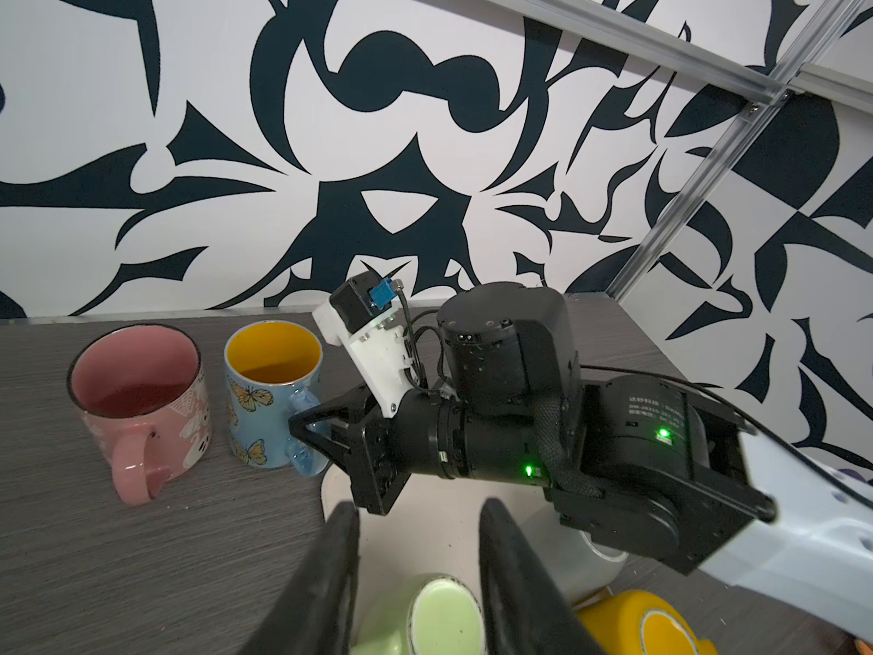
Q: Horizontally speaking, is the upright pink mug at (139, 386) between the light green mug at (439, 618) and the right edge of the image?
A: no
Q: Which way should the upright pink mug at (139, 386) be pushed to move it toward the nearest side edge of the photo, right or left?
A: left
